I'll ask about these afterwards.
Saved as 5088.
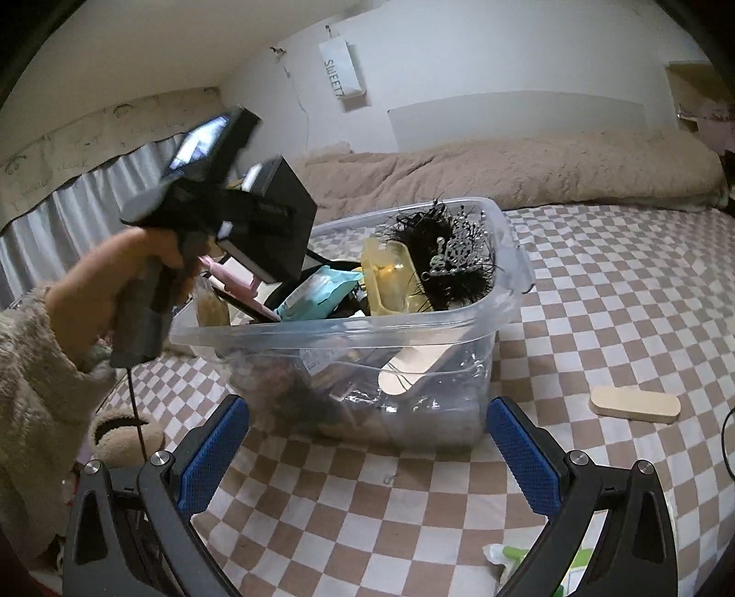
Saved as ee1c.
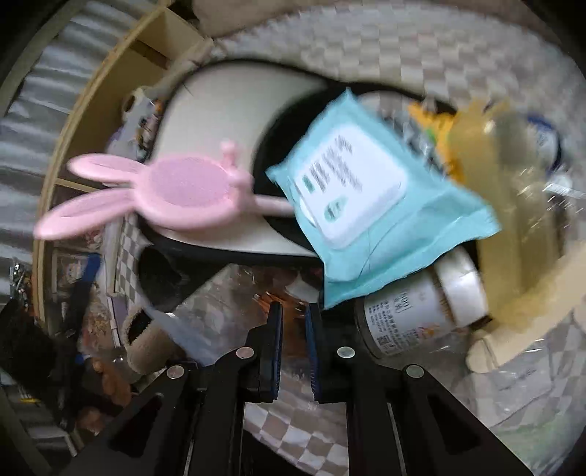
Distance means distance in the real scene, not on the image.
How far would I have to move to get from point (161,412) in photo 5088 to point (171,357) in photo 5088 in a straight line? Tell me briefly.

roughly 8.1 in

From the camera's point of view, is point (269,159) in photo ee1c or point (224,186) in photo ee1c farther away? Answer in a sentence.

Point (269,159) in photo ee1c sits farther back.

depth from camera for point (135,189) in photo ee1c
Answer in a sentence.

That's 4.2 in.

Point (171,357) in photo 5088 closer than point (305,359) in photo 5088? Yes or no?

No

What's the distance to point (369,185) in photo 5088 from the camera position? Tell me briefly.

About 37.5 in from the camera.

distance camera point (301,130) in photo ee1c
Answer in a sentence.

It's about 7.8 in away.

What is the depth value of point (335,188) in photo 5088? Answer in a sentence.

The depth is 38.2 in.

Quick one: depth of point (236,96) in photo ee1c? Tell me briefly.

6.9 in or so.

